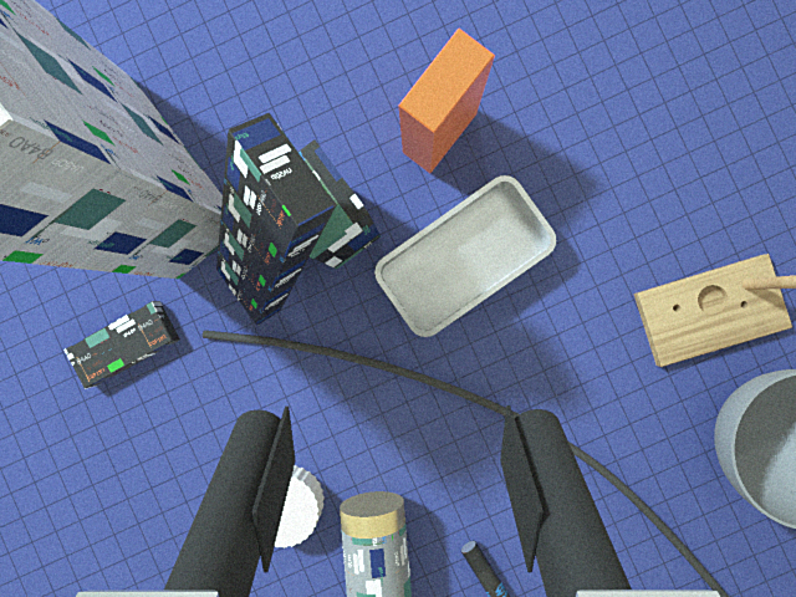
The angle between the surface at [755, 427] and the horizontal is 0°.
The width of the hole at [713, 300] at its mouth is 0.023 m.
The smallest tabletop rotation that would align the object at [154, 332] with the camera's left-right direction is 28°.
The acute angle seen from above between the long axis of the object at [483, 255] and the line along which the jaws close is 35°.
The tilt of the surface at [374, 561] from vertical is 86°.
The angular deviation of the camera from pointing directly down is 2°.
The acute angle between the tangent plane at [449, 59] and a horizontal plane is 0°.
